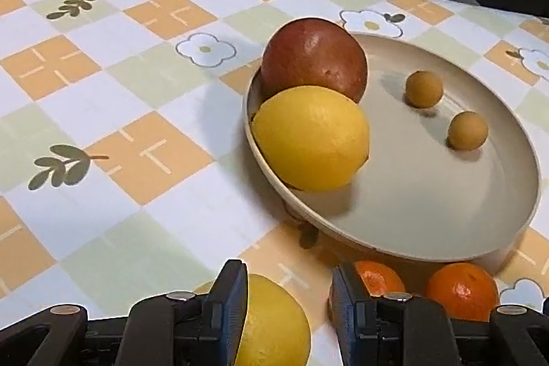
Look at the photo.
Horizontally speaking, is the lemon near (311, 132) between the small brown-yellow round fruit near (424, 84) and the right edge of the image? No.
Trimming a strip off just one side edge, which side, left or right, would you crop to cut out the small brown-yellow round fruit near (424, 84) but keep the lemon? Right.
